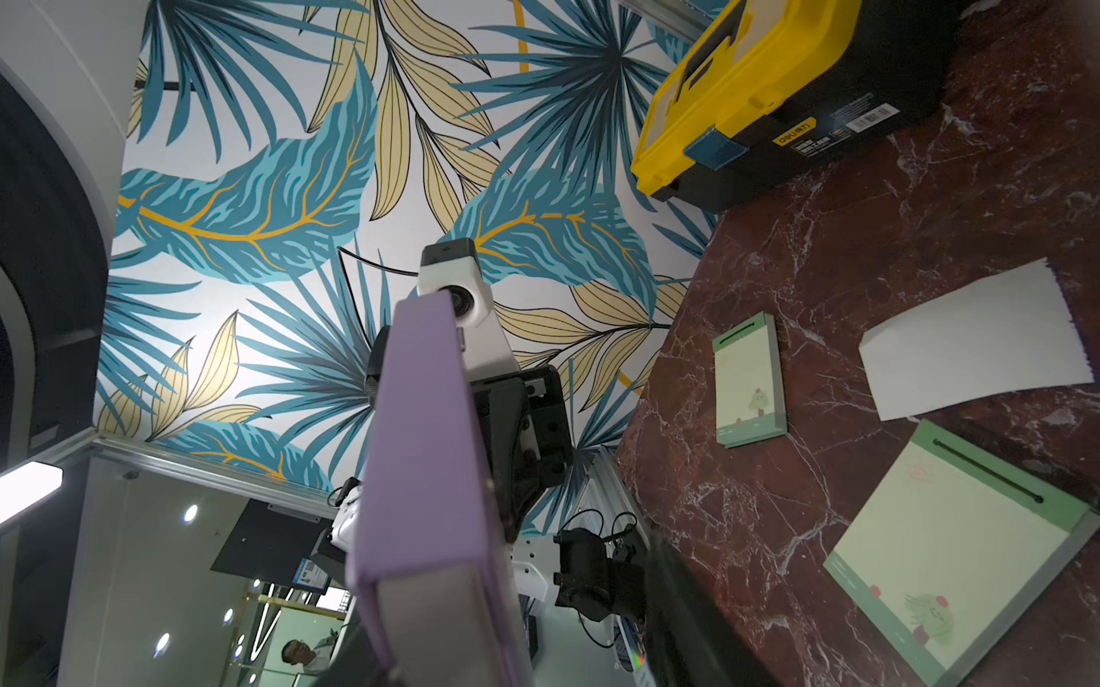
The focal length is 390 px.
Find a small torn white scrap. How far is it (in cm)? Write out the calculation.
Position in the image: (991, 339)
Opposite edges: (952, 292), (986, 395)
Size in pixels = √((986 − 952)² + (395 − 292)²) = 108 px
Actual size ≈ 8.3 cm
Depth = focal length × actual size ÷ size in pixels = 390 × 8.3 ÷ 108 = 30.0 cm
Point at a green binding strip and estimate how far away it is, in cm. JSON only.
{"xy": [949, 449], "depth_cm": 28.1}
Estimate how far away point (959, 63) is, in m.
0.375
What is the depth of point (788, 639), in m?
0.362
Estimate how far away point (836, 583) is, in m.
0.338
